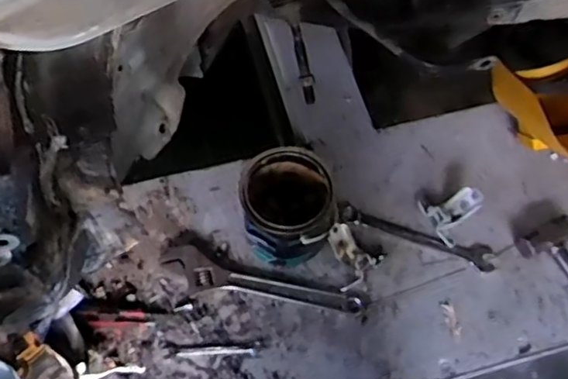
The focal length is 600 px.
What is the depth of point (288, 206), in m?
0.966
